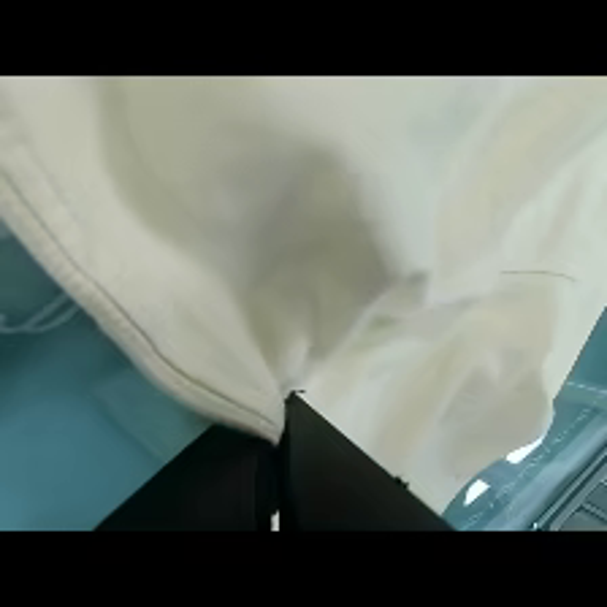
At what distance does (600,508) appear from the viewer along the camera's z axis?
0.479 metres

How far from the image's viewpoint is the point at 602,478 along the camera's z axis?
1.622 ft
